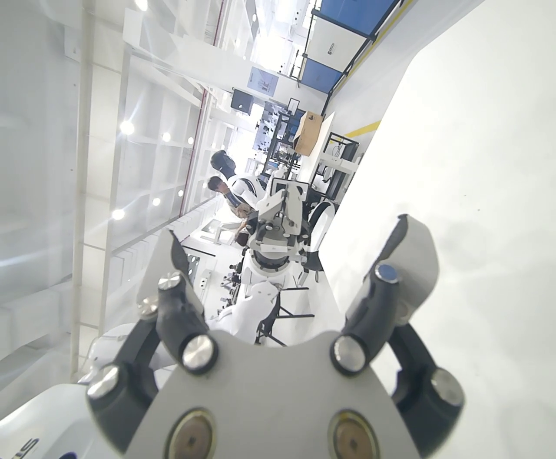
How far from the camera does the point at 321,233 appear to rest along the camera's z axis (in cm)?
186.0

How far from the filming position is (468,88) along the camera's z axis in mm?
285

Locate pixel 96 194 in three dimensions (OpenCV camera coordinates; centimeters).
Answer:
(-312.8, -42.2, 323.2)

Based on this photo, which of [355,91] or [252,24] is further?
[252,24]

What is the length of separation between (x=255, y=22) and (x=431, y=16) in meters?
4.998

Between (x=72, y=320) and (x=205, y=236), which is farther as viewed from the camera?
(x=205, y=236)

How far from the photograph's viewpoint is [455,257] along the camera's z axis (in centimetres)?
22.5

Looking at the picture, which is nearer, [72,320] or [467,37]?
[467,37]

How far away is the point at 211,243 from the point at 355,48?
522.8 centimetres

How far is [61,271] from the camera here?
331.0 centimetres

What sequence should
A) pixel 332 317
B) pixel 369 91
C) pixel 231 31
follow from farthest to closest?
pixel 231 31, pixel 369 91, pixel 332 317

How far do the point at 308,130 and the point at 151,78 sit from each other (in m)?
3.755

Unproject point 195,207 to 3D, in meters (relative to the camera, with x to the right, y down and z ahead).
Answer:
(-2.640, -0.376, 5.975)

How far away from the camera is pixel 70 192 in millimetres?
3100

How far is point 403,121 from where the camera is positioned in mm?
423

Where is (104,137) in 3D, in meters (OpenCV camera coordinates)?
(-2.790, -1.291, 3.021)

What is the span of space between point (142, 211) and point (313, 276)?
408.8 cm

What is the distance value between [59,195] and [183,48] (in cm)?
316.2

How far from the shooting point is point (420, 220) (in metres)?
0.291

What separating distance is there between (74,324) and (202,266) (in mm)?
2503

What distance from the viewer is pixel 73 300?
3429 mm

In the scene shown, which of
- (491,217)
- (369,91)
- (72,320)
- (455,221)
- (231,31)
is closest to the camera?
(491,217)

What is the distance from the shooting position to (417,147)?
0.351m
